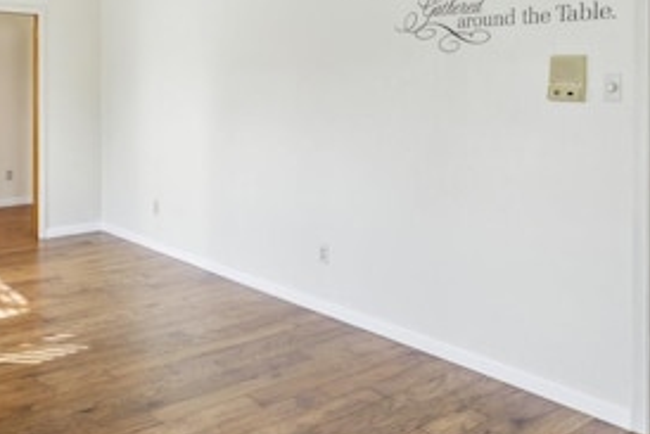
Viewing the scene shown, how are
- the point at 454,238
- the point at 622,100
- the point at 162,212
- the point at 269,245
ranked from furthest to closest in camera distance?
the point at 162,212
the point at 269,245
the point at 454,238
the point at 622,100

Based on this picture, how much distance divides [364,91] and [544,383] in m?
1.76

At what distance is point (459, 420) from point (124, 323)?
6.68 ft

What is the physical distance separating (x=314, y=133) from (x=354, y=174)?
1.40 ft

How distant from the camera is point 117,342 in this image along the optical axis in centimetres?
383

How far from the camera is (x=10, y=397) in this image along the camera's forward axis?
10.2ft

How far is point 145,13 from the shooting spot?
227 inches

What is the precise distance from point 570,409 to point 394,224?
4.03 feet

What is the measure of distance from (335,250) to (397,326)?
2.01 feet

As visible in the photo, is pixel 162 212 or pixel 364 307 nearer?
pixel 364 307

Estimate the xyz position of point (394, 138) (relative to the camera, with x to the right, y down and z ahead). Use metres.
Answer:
(0.37, -0.45, 3.87)

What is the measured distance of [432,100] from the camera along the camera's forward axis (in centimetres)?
365

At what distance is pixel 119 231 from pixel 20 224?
1340 millimetres

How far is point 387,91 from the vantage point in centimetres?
387

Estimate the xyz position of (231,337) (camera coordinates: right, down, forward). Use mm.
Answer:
(-550, 668, 3994)

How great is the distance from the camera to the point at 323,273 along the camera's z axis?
4.46 m

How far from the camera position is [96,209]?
6.71 meters

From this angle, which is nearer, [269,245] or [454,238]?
[454,238]

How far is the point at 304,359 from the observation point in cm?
373

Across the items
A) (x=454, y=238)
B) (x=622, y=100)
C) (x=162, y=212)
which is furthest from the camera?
(x=162, y=212)

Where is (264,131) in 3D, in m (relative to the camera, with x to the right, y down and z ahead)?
(-0.43, -0.61, 4.75)

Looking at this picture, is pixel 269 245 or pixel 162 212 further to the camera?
pixel 162 212

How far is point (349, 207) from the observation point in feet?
13.8
